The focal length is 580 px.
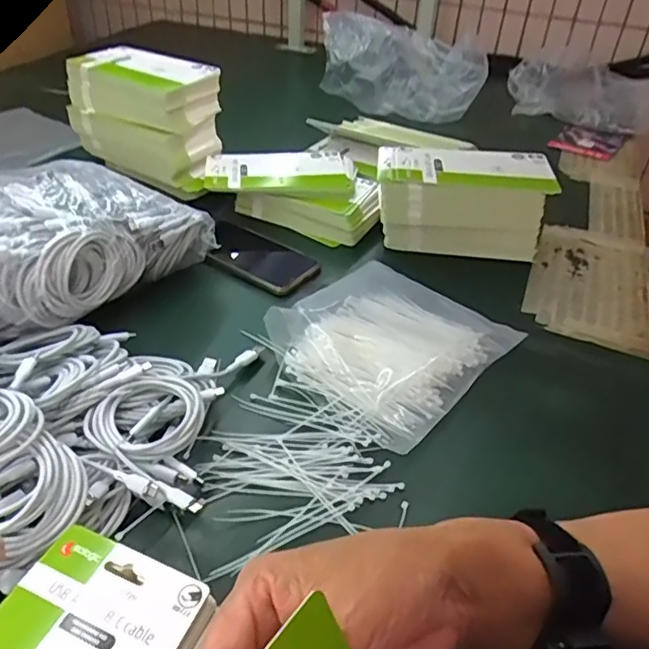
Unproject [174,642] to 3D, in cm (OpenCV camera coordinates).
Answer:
(-8.2, 17.3, 31.3)

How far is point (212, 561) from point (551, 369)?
1.156ft

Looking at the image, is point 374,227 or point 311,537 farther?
point 374,227

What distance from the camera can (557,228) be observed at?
2.343 feet

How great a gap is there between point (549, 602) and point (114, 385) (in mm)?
328

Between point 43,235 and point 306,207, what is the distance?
0.309 m

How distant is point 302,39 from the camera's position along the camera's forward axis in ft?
4.104

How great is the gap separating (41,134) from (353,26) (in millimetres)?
506

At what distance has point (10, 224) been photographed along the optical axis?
46.9 cm

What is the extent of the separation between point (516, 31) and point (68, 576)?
50.45 inches

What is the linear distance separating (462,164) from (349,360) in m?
0.289

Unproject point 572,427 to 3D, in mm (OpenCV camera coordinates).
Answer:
(228, 95, 532)

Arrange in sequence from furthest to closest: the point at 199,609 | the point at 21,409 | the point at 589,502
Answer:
the point at 589,502, the point at 21,409, the point at 199,609

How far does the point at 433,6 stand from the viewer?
47.24 inches

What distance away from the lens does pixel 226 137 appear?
150.4 cm

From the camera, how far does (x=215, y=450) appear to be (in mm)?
466

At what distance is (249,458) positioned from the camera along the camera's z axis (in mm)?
457

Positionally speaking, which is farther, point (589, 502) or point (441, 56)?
point (441, 56)

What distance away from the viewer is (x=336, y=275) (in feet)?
2.110

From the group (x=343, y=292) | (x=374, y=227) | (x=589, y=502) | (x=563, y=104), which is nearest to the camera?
(x=589, y=502)

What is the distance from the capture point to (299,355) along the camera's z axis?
1.717ft

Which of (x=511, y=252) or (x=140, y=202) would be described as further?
(x=511, y=252)

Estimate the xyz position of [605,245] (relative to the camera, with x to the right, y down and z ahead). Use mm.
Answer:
(342, -96, 705)
